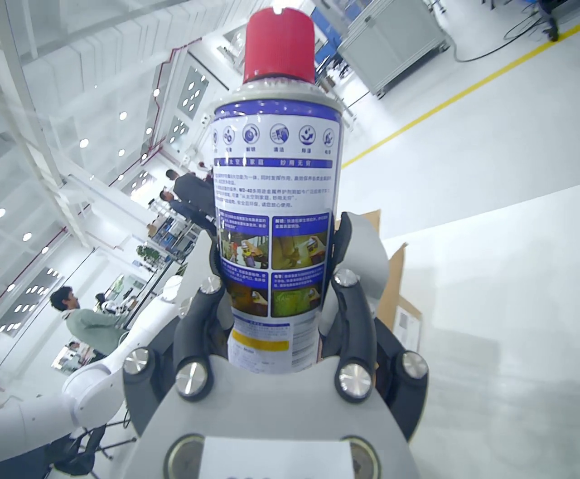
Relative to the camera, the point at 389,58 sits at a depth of 2.65 metres.
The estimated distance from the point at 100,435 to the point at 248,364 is 3.57 metres.
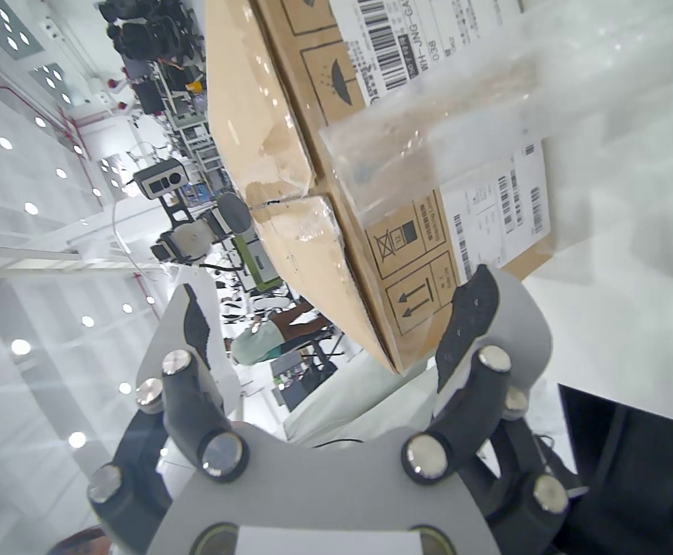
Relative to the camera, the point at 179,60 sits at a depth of 3.60 metres.
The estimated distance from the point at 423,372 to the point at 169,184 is 0.77 metres.
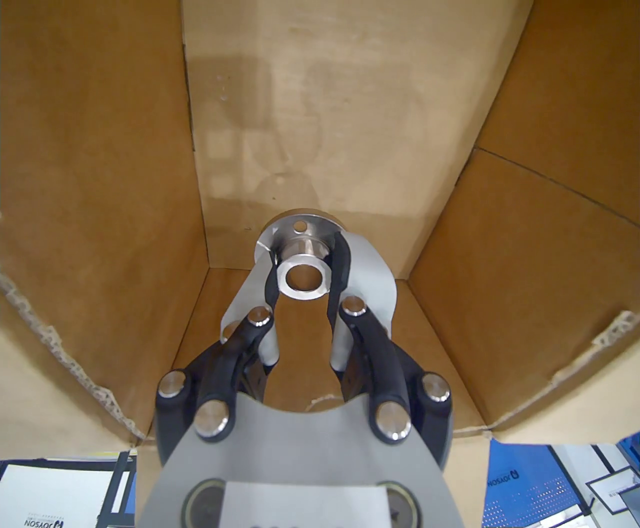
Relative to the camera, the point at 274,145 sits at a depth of 0.18 metres.
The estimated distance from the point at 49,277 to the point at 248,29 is 0.16 metres.
